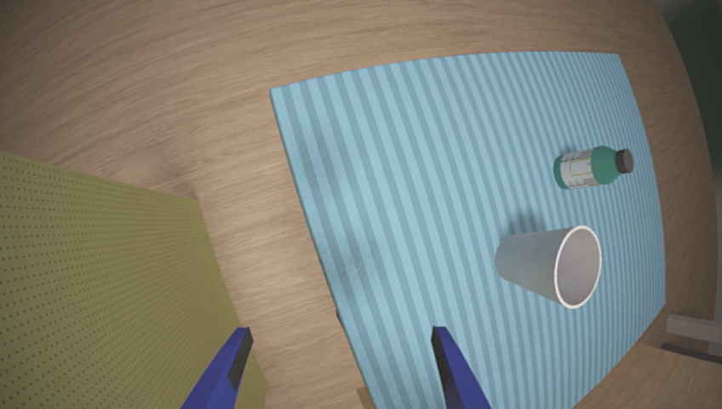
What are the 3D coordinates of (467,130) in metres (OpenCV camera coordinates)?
(0.129, -0.089, 0.349)

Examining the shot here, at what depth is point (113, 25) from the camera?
0.811 metres

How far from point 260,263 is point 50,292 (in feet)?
2.427

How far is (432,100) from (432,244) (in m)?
0.167

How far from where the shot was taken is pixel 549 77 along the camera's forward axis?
39.4 cm

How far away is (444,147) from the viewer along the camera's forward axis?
341 millimetres

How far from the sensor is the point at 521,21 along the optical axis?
1.238 m

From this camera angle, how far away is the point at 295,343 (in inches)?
36.54

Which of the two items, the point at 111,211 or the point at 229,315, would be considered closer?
the point at 111,211

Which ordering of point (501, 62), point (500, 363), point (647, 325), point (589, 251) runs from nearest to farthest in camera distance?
point (589, 251), point (500, 363), point (501, 62), point (647, 325)

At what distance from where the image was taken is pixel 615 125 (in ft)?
1.426

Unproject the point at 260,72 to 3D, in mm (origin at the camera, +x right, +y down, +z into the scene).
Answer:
(-341, -448, 947)

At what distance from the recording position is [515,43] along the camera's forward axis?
1.210m

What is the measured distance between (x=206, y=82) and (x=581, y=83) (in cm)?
105.6

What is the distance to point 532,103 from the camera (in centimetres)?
37.9

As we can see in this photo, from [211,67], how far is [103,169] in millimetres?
525

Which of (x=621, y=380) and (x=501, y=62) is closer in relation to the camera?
(x=501, y=62)
